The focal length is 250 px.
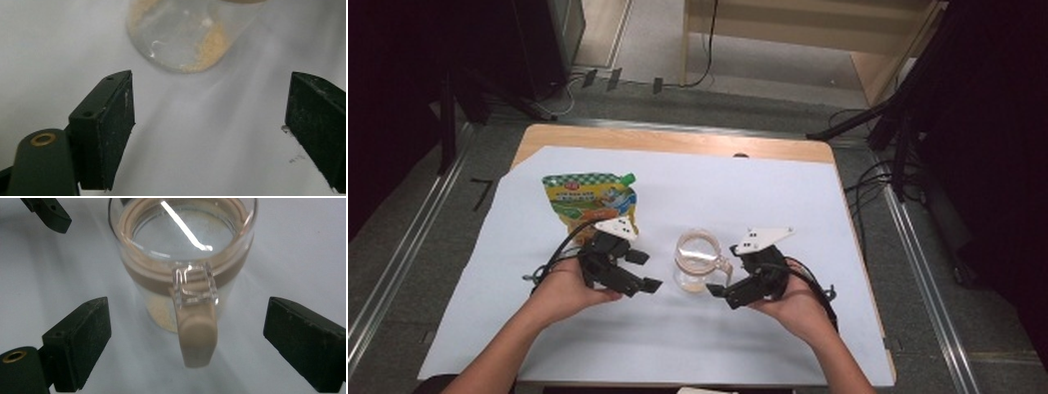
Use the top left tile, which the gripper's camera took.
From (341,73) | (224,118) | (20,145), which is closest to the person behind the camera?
(20,145)

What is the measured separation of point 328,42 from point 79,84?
0.752 ft

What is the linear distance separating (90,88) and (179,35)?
2.64 inches

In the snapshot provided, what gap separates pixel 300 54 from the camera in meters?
0.221

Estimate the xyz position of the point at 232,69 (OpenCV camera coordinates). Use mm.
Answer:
(48, -23, 197)

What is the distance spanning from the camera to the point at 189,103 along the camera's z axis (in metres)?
0.177

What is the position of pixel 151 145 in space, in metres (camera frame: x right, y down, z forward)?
(-0.013, 0.030, 0.160)

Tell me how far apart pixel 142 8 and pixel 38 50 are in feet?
0.234

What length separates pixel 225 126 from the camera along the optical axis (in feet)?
0.585

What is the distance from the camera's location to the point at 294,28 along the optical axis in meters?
0.232

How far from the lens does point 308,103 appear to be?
8.9cm

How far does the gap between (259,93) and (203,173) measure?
78 millimetres

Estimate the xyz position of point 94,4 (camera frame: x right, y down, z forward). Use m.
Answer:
(-0.057, -0.069, 0.184)

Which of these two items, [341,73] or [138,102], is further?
[341,73]

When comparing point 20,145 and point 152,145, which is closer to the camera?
point 20,145

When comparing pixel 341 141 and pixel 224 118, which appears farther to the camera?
pixel 224 118

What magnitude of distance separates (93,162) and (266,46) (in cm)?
18.6

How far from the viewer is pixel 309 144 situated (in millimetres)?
90

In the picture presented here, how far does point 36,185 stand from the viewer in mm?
55

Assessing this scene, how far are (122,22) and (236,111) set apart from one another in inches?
4.19

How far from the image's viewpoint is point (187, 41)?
0.559ft

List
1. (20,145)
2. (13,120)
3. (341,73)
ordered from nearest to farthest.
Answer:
(20,145) < (13,120) < (341,73)

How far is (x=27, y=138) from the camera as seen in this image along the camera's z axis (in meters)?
0.072
